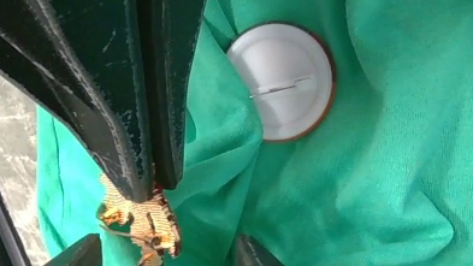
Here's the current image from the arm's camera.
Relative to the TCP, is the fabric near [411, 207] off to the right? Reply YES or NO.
YES
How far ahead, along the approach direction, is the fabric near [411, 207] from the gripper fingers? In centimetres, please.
About 0.9 centimetres along the axis.
